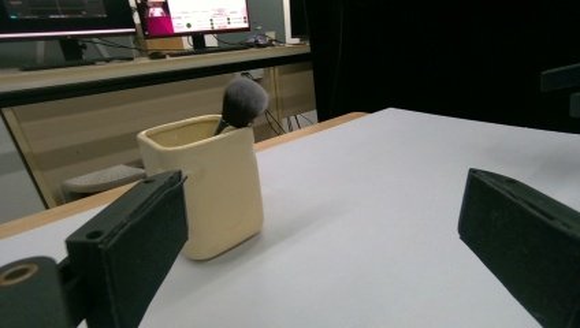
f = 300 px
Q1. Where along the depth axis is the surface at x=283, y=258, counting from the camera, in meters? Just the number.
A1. 0.260

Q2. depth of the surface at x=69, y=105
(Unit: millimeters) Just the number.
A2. 1160

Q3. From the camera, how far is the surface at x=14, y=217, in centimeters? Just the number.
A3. 111.6

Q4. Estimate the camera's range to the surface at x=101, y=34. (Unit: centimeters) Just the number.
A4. 147.2

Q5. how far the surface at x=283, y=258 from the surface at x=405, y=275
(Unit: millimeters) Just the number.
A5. 100

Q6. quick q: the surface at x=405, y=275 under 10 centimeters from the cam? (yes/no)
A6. No

